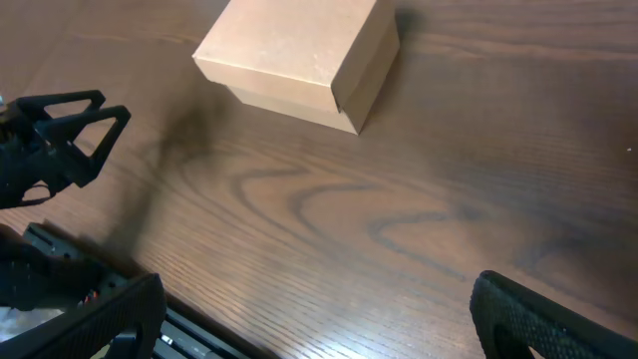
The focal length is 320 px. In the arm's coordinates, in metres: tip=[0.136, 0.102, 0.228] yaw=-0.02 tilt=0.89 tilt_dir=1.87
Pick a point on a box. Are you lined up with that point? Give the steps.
Box: at (300, 54)
Spot straight below the gripper: (411, 311)
Offset right in the image ≈ -0.071 m
Offset up in the image ≈ 0.237 m
Image right, in the arm's axes = (cos(yaw), sin(yaw)) = (cos(-0.02), sin(-0.02)) = (1.000, -0.020)
Image up, in the arm's axes = (-sin(yaw), cos(yaw)) = (0.020, 1.000)
Move = offset right × image right + offset up × image up = -0.071 × (1.000, -0.020) + 0.237 × (0.020, 1.000) = (-0.066, 0.238) m
New position = tip + move = (0.136, 0.102) + (-0.066, 0.238) = (0.070, 0.340) m
Length of the move = √((-0.066)² + 0.238²) = 0.247 m
Lined up (within 0.02 m)? 0.247 ≥ 0.02, so no
